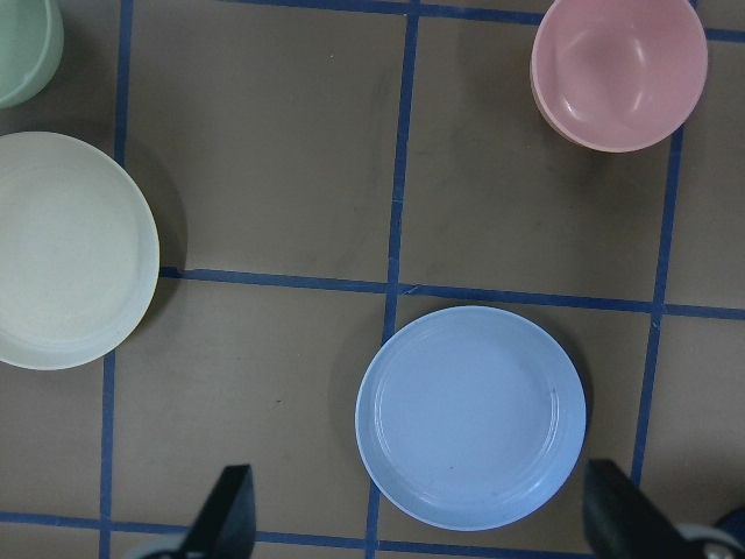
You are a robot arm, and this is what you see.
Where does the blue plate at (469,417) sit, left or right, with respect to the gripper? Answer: right
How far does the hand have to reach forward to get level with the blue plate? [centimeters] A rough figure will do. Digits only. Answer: 32
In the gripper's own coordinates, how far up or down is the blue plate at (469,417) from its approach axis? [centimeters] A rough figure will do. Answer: 10 down
